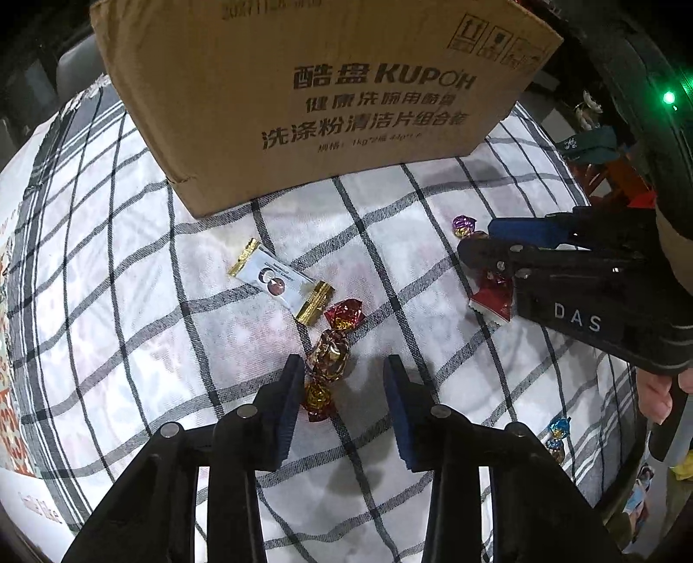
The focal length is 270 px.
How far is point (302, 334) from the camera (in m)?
0.145
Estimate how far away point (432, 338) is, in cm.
15.5
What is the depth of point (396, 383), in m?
0.101
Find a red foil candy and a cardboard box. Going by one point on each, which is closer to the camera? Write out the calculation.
Red foil candy: at (345, 315), depth: about 14.0 cm
Cardboard box: at (246, 98), depth: about 8.1 cm
Compare the depths: 8.1 < 14.0
Closer to the camera: cardboard box
